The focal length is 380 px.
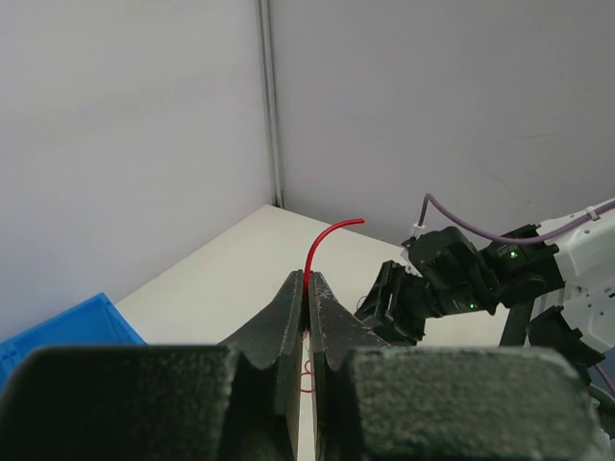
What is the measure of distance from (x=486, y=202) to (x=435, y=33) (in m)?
0.36

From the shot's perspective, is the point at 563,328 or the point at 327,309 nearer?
the point at 327,309

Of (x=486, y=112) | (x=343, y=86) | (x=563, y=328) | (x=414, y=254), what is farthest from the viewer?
(x=343, y=86)

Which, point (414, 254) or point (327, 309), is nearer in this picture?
point (327, 309)

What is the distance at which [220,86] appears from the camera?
0.86 meters

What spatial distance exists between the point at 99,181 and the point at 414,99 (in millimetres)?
649

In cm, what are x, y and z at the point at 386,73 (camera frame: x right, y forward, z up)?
(16.6, 80.8, 35.1)

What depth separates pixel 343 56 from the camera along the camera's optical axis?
843mm

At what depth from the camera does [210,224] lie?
96.5 cm

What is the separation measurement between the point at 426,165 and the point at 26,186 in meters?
0.77

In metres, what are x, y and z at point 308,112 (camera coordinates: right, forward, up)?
(-0.002, 0.967, 0.317)

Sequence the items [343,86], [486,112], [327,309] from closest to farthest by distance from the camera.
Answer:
[327,309] → [486,112] → [343,86]

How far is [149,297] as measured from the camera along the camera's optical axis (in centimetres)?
80.5

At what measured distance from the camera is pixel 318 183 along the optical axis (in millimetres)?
1062

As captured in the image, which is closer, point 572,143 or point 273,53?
point 572,143

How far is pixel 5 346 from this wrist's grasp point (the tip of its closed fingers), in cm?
63.1

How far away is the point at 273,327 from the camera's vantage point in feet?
0.30

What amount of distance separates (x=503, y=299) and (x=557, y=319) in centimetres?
15.2

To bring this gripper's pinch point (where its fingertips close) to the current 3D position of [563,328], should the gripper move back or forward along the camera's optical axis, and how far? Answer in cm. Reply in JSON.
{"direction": "forward", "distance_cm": 36.2}

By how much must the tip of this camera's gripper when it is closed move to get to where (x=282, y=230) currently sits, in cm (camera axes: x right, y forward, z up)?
(-7.3, 86.3, 3.2)

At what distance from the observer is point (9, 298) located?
0.62m

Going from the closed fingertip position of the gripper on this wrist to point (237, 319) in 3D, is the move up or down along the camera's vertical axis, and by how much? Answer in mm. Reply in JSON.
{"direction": "down", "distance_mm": 147}

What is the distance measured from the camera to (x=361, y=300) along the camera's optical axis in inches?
30.83

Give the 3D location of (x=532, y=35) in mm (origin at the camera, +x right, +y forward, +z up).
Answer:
(382, 639, 346)

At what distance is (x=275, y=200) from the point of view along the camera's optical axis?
1.17m

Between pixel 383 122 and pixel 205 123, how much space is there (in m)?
0.41

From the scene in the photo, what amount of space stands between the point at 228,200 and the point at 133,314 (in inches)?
14.71
